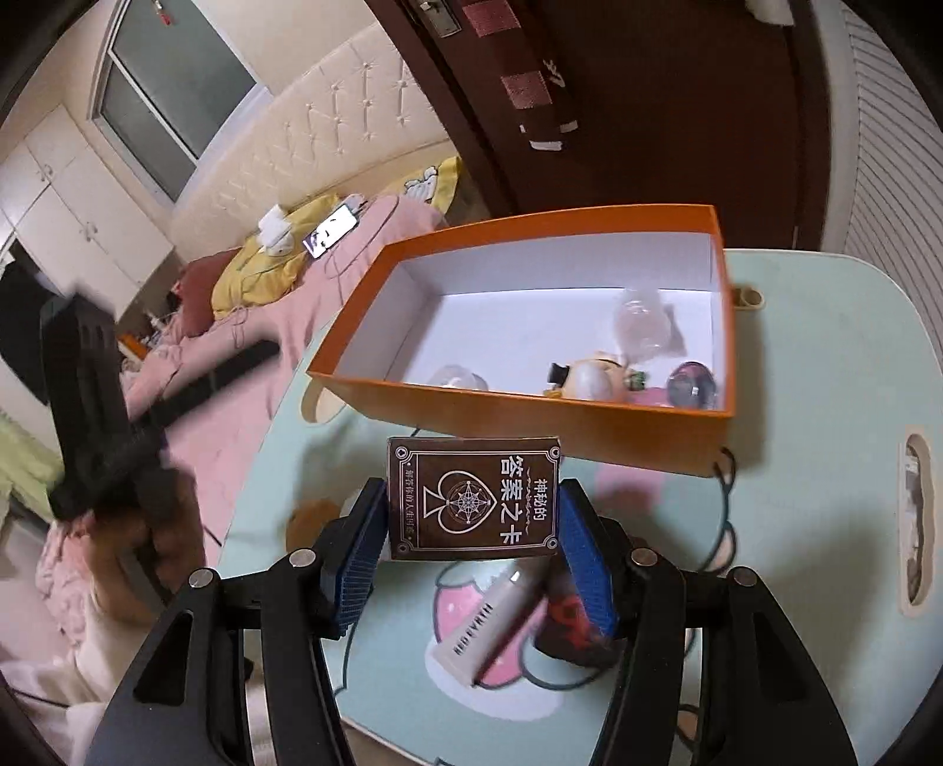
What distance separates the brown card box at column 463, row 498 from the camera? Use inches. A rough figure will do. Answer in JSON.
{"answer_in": 4}
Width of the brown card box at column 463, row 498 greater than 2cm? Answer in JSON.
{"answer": true}
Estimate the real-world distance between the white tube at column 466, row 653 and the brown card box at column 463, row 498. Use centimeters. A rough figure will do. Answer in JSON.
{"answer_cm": 10}
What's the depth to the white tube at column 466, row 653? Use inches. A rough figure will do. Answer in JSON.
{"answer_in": 6}
